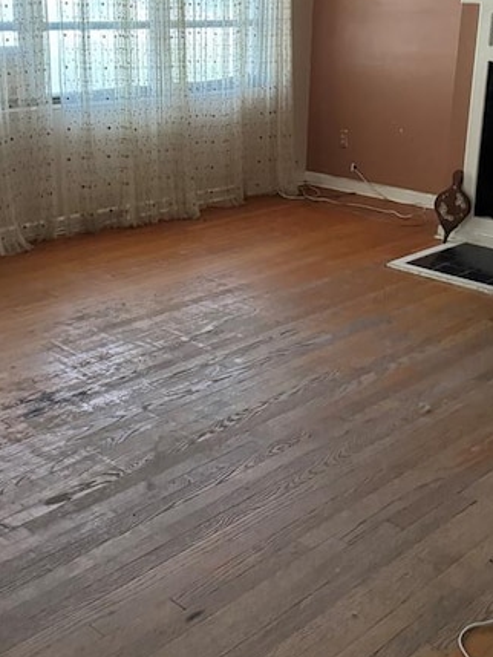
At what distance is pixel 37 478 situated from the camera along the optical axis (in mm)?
2817

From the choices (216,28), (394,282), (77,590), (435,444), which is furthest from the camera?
(216,28)

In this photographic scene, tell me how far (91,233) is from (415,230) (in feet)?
6.59

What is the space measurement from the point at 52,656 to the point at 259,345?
6.23 ft

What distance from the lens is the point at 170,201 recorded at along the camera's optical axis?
578cm

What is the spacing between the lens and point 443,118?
233 inches

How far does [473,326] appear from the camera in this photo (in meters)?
4.08

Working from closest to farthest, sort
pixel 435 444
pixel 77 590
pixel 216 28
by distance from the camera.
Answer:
pixel 77 590, pixel 435 444, pixel 216 28

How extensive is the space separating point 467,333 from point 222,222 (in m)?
2.20

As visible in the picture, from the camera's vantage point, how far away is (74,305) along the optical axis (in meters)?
4.24

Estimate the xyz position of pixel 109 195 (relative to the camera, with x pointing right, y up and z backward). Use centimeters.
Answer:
(-84, 82, -547)

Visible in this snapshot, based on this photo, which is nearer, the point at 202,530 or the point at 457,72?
the point at 202,530

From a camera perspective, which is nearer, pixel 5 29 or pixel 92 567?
pixel 92 567

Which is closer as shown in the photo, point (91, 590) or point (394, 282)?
point (91, 590)

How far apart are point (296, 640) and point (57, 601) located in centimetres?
60

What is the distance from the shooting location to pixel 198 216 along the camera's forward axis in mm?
5844

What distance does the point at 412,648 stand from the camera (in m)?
2.17

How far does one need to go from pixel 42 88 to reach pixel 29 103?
0.37 ft

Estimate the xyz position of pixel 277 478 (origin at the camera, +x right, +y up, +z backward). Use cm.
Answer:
(10, -46, -284)

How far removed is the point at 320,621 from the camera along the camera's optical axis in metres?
2.25

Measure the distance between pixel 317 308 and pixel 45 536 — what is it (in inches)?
80.7

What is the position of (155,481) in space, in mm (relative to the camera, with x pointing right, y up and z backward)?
(-279, -464, -2809)

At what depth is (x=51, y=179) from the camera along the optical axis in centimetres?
515
